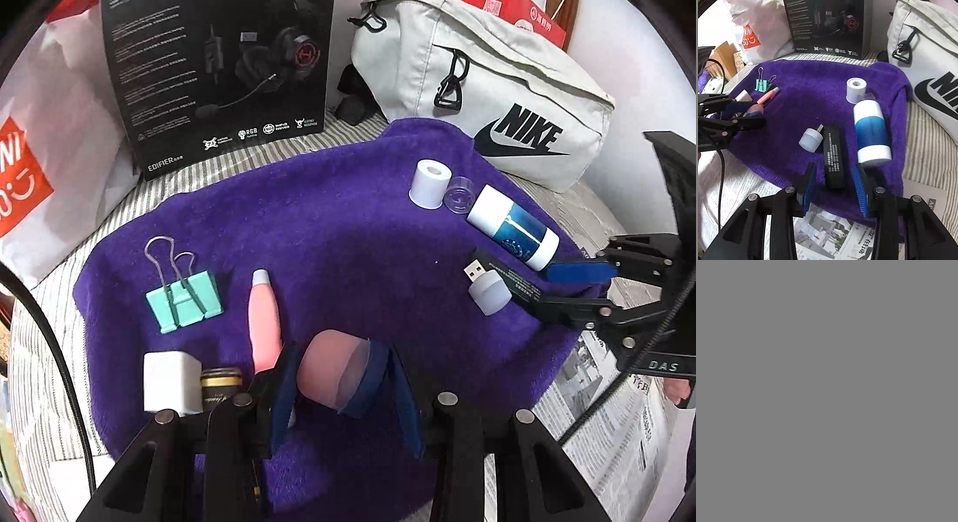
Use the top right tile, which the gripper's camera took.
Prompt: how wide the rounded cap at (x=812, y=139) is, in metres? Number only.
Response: 0.023

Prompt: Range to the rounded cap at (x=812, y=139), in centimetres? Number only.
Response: 14.1

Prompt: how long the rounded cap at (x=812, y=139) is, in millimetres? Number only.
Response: 34

